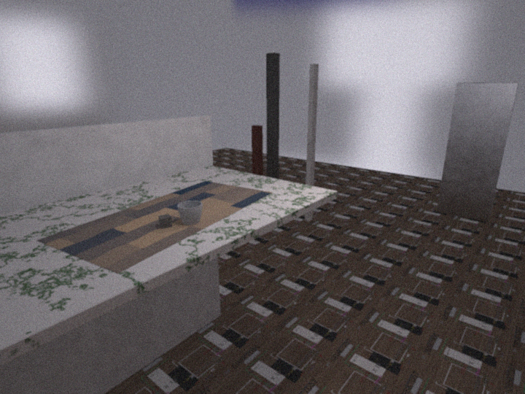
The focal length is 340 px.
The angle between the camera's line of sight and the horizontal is 18 deg.
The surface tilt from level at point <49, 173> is 90 deg.
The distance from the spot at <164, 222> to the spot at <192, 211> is 8.0 cm.
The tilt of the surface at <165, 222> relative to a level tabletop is 90 deg.
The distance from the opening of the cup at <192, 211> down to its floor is 5.1 cm.
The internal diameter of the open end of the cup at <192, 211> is 6.3 cm.
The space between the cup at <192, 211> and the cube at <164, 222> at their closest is 2.4 cm.
